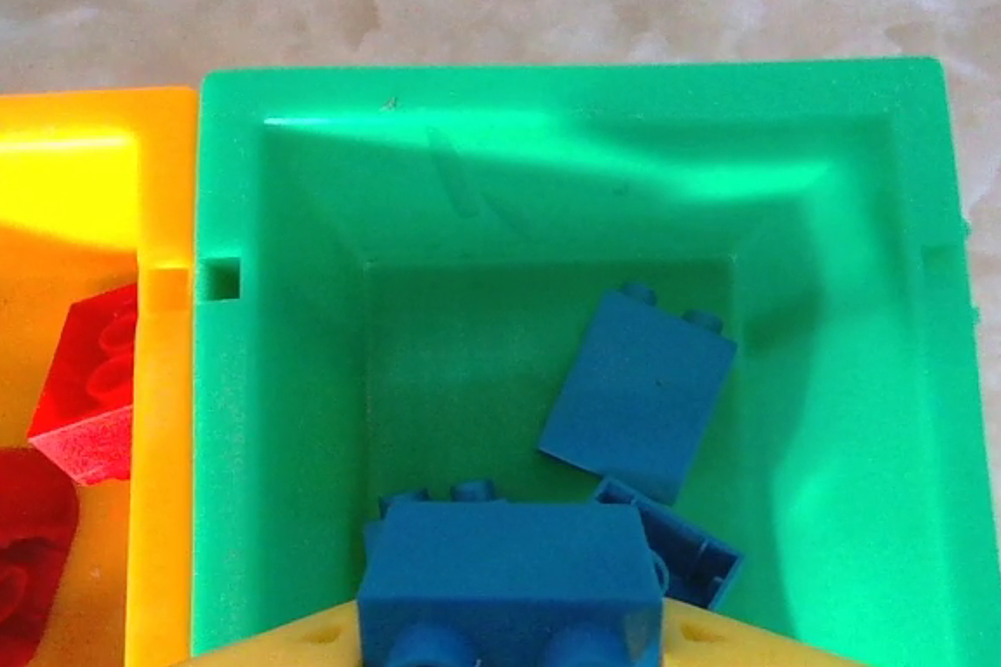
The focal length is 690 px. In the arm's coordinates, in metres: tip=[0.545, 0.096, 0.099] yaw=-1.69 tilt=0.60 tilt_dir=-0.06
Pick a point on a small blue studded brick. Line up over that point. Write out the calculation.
Small blue studded brick: at (510, 586)
Where the gripper would land: (510, 633)
Error right in the picture ≈ 0.001 m
Error up in the picture ≈ 0.010 m
Picture right, in the arm's axes = (cos(yaw), sin(yaw)) = (cos(-1.69), sin(-1.69)) = (-0.119, -0.993)
Picture up, in the arm's axes = (-sin(yaw), cos(yaw)) = (0.993, -0.119)
Move = error right × picture right + error up × picture up = 0.001 × (-0.119, -0.993) + 0.010 × (0.993, -0.119) = (0.010, -0.002) m
Goal = tip + move = (0.545, 0.096) + (0.010, -0.002) = (0.555, 0.094) m
Distance to move = √(0.010² + (-0.002)²) = 0.010 m
Lined up already (within 0.02 m)? 0.010 < 0.02, so yes
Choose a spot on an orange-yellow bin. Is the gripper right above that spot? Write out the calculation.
Orange-yellow bin: at (54, 178)
Where the gripper would land: (510, 633)
Error right in the picture ≈ -0.081 m
Error up in the picture ≈ 0.075 m
Picture right, in the arm's axes = (cos(yaw), sin(yaw)) = (cos(-1.69), sin(-1.69)) = (-0.119, -0.993)
Picture up, in the arm's axes = (-sin(yaw), cos(yaw)) = (0.993, -0.119)
Move = error right × picture right + error up × picture up = -0.081 × (-0.119, -0.993) + 0.075 × (0.993, -0.119) = (0.084, 0.072) m
Goal = tip + move = (0.545, 0.096) + (0.084, 0.072) = (0.629, 0.168) m
Distance to move = √(0.084² + 0.072²) = 0.111 m
Lined up (within 0.02 m)? 0.111 ≥ 0.02, so no
